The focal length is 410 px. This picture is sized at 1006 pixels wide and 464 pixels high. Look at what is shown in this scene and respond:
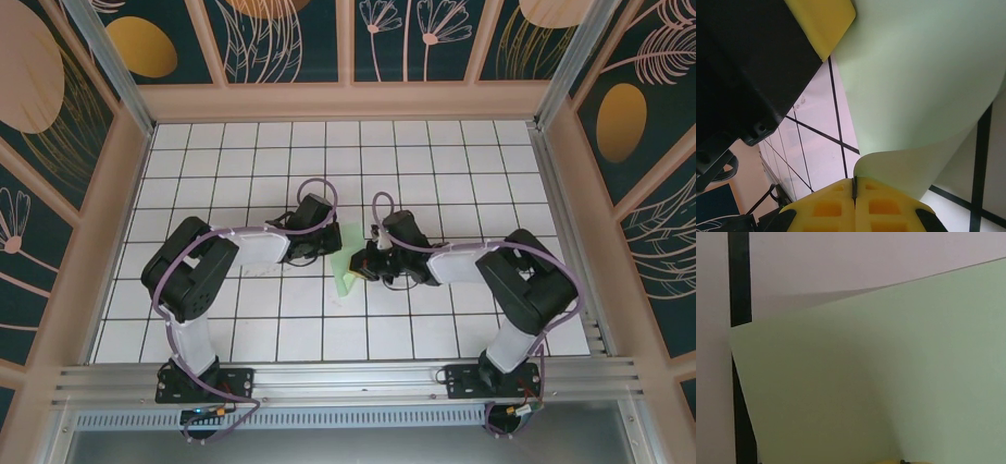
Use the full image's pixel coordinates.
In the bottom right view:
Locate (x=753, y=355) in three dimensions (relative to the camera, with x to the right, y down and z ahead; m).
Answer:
(-0.019, 0.001, 0.082)

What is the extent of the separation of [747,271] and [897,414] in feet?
0.14

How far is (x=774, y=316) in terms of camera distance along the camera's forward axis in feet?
0.28

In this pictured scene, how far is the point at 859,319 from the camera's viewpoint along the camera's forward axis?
0.09 m

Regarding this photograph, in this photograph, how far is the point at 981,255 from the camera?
3.96 inches

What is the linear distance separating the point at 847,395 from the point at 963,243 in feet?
0.16

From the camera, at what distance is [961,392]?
9.8 centimetres

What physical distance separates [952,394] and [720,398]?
0.05m

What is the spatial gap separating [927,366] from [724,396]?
44 millimetres

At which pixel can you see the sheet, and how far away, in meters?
[932, 372], 0.094 meters

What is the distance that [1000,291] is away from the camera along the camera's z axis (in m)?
0.10

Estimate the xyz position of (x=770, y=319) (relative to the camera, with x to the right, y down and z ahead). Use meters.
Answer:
(-0.016, -0.006, 0.083)

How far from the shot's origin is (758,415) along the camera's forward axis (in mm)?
83

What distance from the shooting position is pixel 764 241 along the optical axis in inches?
3.26

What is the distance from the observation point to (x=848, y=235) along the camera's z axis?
89 mm
